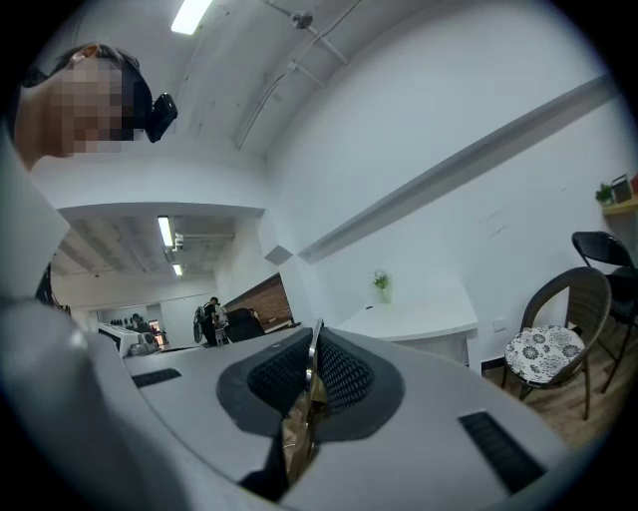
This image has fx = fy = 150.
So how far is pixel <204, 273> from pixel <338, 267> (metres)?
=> 7.006 m
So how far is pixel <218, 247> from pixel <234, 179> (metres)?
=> 3.693 m
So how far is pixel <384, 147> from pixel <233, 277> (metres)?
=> 4.506 m
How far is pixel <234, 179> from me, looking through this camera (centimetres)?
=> 166.6 cm
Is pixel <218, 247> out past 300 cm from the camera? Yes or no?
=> yes
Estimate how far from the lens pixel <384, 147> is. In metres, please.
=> 0.903 m
